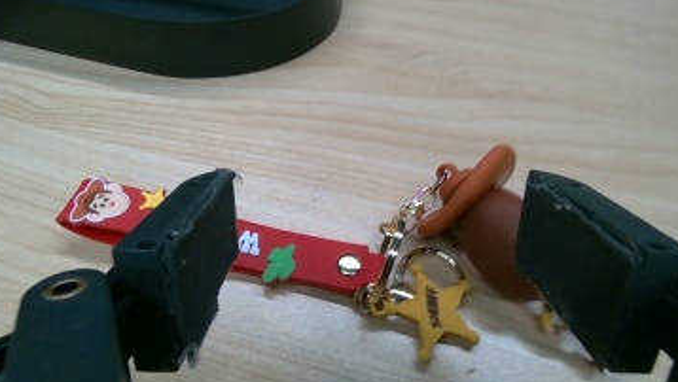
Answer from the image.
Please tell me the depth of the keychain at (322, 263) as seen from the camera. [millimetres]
134

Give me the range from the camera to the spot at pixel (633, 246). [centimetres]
6.6

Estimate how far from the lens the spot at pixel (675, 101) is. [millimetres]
210

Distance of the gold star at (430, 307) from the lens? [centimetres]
12.6

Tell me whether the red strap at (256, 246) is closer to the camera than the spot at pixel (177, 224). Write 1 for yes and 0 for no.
0

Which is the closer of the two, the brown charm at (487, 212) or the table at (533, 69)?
brown charm

